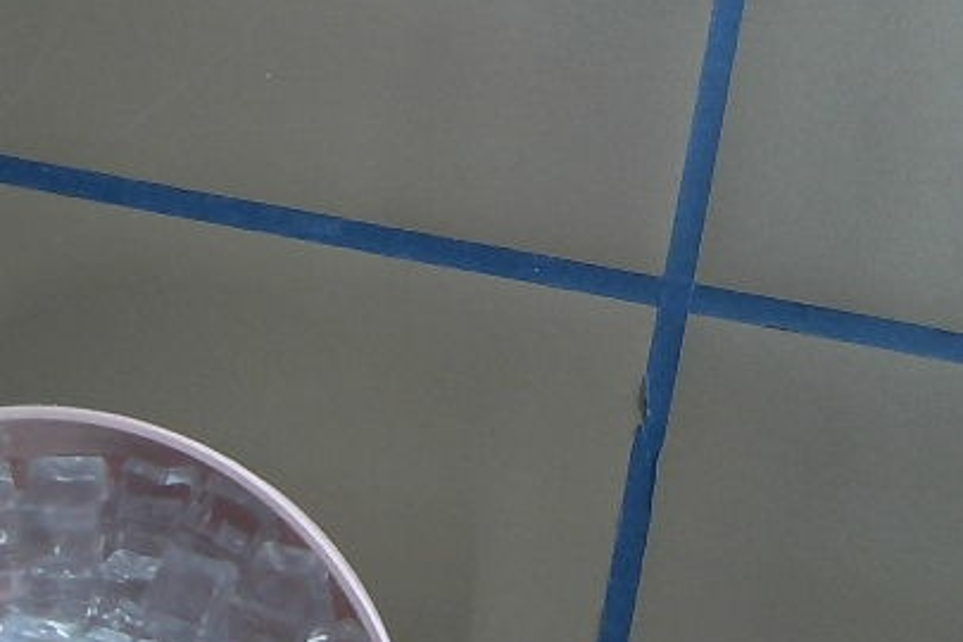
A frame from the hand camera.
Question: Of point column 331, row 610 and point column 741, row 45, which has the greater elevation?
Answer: point column 331, row 610

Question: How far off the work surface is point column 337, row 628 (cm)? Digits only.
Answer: 5.0

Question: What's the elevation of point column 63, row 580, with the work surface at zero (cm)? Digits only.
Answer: 5.0

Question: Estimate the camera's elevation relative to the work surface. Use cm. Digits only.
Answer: 37.2

